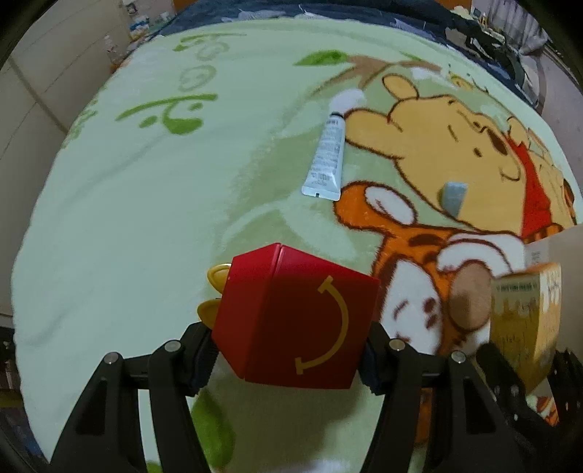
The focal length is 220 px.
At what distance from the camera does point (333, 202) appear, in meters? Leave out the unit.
0.21
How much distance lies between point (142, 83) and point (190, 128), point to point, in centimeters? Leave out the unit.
26
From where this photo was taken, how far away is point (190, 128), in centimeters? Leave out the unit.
24
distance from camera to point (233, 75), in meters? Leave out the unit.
0.28
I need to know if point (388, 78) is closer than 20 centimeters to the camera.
no
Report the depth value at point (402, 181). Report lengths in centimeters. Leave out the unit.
21
